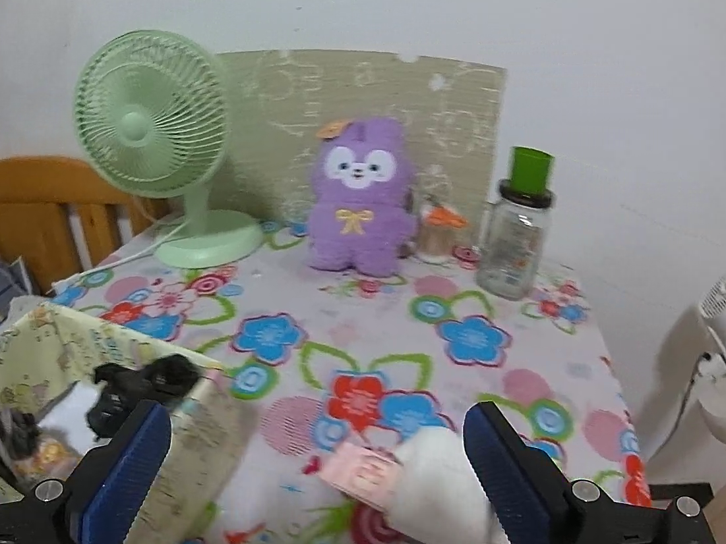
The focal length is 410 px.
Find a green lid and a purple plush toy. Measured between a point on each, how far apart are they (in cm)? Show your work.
Green lid: pixel (529, 166), depth ≈ 40.2 cm
Purple plush toy: pixel (361, 223), depth ≈ 50.1 cm
Difference in the image plane ≈ 19.6 cm
Depth difference = 50.1 - 40.2 = 9.9 cm
Total distance = sqrt(difference in the image plane^2 + depth difference^2) = sqrt(19.6^2 + 9.9^2) = 22.0 cm
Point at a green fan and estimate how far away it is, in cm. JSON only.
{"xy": [148, 98], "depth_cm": 38.1}
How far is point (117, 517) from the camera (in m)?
0.07
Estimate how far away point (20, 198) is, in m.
0.79
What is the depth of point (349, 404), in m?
0.34
